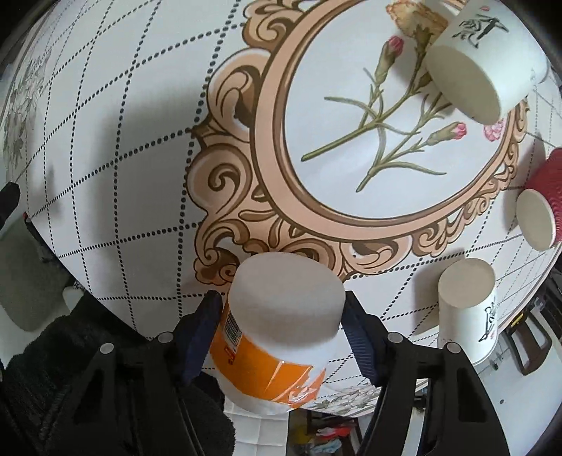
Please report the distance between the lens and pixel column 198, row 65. The camera is 3.1 in from pixel column 198, row 65.
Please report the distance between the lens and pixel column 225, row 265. The camera is 5.2 in from pixel column 225, row 265.
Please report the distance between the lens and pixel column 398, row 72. The camera is 3.0 in from pixel column 398, row 72.
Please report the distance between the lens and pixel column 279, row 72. The camera is 3.3 in from pixel column 279, row 72.
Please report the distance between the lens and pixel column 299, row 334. The camera is 3.5 in from pixel column 299, row 334.
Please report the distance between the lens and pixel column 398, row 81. The camera is 3.1 in from pixel column 398, row 81.
